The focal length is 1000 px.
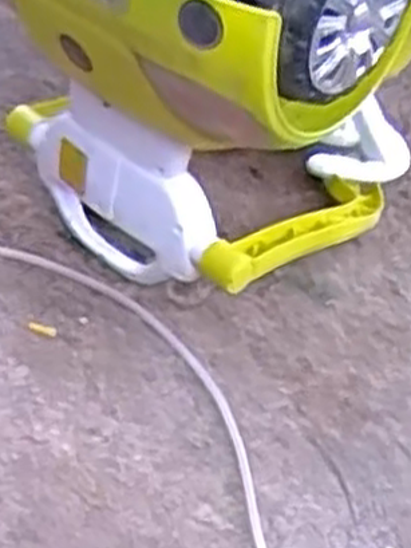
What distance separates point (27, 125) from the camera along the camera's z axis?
1177mm

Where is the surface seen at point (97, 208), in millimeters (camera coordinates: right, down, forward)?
(-122, -73, 1130)

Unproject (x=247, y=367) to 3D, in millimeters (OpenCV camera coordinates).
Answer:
(44, 101, 1072)

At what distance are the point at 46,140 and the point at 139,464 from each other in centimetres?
41.1

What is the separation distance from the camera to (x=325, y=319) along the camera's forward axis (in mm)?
1128

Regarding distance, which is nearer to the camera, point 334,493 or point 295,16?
point 295,16

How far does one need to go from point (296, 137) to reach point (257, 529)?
0.356 meters

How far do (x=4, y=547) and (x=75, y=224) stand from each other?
424 millimetres

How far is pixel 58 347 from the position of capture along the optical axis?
108.0 centimetres

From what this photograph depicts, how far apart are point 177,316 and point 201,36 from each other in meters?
0.392

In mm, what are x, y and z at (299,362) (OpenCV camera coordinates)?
(100, 95, 1075)

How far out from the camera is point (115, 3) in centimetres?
84.5

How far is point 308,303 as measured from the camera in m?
1.145

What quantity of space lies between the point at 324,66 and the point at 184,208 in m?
0.253

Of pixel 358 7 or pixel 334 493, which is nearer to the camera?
pixel 358 7

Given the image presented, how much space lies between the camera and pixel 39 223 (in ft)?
3.994

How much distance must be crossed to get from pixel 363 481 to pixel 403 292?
275 mm

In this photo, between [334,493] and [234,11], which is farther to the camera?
[334,493]

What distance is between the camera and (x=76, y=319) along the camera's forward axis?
111.6cm

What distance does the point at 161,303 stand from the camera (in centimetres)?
113.7

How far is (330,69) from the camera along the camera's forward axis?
0.842m
